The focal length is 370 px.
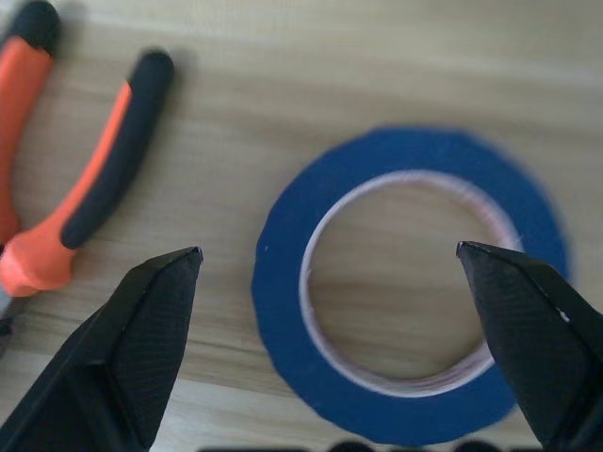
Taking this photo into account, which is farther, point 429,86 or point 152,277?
point 429,86

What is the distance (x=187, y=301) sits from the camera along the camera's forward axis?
0.091m

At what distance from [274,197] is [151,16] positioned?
0.100 m

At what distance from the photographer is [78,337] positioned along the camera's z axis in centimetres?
6.5

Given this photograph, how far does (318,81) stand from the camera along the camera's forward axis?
0.160 metres

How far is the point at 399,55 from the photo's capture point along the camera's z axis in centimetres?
16.0

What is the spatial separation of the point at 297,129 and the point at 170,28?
74 millimetres

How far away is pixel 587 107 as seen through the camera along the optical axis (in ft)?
0.510

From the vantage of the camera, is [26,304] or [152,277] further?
[26,304]

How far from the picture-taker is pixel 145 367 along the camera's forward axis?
69mm

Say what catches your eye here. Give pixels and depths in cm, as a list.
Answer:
- blue tape (282, 283): 13.9 cm

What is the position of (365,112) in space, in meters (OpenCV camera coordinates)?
(0.029, -0.048, 0.156)

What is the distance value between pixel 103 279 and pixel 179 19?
0.118 meters

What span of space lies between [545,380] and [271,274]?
0.092 metres

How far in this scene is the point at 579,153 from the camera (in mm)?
152

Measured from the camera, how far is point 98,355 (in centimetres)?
5.7

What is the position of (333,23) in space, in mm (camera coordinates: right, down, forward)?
(16, -90, 162)

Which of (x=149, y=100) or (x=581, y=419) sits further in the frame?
(x=149, y=100)
